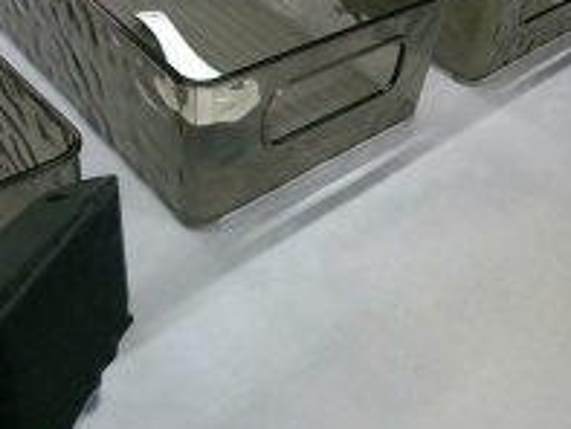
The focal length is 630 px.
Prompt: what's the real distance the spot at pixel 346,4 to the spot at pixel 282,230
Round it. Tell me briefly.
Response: Best guess: 15cm.

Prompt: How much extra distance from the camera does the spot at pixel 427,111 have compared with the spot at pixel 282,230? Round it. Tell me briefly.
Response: Estimated 7cm.

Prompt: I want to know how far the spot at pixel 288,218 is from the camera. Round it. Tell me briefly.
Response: Estimated at 28cm.

